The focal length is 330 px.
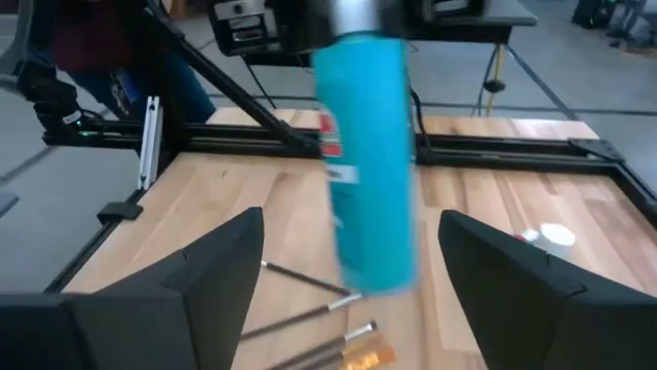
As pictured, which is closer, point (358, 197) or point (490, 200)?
point (358, 197)

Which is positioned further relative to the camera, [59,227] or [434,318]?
[59,227]

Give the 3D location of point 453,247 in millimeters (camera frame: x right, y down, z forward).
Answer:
(37, 17, 96)

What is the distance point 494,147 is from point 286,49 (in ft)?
1.550

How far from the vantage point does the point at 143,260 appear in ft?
1.351

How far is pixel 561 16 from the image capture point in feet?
14.430

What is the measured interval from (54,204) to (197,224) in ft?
5.655

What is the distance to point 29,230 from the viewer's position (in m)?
1.531

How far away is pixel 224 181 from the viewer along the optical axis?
53.1 centimetres

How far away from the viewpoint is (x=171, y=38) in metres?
0.475

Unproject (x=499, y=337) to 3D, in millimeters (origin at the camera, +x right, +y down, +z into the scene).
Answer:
(40, 35, 76)

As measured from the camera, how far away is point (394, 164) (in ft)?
0.593

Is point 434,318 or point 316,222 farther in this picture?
point 316,222

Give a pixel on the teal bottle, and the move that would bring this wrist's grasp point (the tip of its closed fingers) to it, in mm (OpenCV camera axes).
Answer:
[365,154], offset (11, -35, 67)

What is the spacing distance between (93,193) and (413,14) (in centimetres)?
200.9

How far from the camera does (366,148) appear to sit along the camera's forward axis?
0.574 ft

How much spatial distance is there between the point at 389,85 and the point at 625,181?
0.514m

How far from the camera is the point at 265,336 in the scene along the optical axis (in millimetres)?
331
